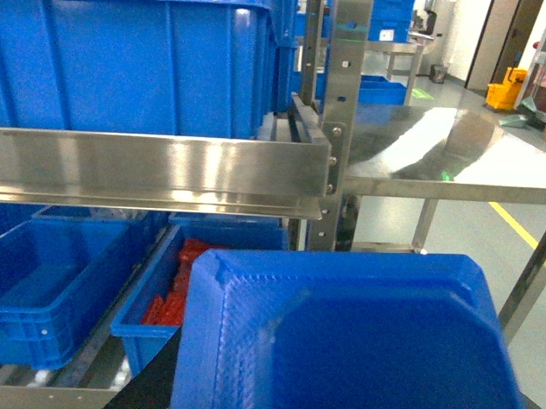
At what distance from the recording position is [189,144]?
1.369 ft

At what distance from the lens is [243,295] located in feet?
0.23

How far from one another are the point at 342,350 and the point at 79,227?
1182mm

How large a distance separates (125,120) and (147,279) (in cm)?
49.4

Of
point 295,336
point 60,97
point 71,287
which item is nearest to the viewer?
point 295,336

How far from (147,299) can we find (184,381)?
816mm

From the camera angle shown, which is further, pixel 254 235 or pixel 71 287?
pixel 254 235

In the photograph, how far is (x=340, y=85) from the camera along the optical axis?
0.52 meters

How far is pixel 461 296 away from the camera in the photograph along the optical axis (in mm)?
67

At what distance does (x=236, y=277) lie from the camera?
74mm

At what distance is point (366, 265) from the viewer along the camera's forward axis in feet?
0.24

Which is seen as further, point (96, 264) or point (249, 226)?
point (249, 226)

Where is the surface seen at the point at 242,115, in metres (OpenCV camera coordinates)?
(-0.037, -0.107, 0.422)

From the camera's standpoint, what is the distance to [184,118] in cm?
42.2

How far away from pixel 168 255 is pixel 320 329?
37.71 inches

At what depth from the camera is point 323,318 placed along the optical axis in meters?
0.06

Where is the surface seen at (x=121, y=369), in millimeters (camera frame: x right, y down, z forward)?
(-339, 371, 777)

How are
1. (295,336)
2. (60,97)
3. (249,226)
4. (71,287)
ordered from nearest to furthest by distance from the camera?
(295,336) < (60,97) < (71,287) < (249,226)

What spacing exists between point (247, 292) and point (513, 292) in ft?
3.39

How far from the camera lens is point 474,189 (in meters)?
0.69

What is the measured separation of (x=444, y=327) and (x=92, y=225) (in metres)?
1.16

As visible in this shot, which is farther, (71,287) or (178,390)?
(71,287)

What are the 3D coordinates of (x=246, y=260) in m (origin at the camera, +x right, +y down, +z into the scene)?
(-0.006, 0.012, 0.078)
